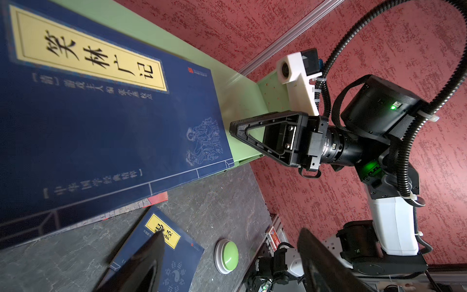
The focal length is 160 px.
**I need to point straight at the blue book near (112, 131). How much left/right, how much up/down?**
left 8.3cm; up 4.4cm

**What move in the gripper's own frame would carry the fingertips to the yellow title label near (49, 44)?**
left 11.2cm; up 9.4cm; forward 5.4cm

**how far ahead of the gripper tips is the blue book near (112, 131) along its axis**
about 4.4cm

